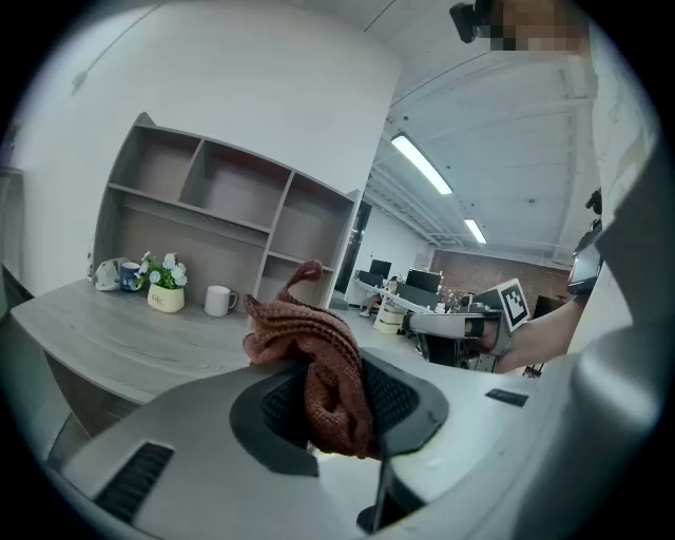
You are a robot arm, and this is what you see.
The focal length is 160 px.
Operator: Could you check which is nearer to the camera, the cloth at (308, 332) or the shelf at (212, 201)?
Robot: The closer one is the cloth.
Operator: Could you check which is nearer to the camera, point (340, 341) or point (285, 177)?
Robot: The closer one is point (340, 341).
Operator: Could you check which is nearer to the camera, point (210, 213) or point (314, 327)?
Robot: The closer one is point (314, 327).
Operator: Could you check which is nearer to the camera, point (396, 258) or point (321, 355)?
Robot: The closer one is point (321, 355).
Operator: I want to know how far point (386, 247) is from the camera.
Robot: Roughly 424.9 centimeters from the viewpoint.
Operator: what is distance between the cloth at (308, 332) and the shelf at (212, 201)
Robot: My estimate is 64.9 centimeters.
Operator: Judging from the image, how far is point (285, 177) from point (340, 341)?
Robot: It's about 61.5 centimeters.
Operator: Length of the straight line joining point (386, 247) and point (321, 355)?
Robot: Straight line: 443.5 centimeters.
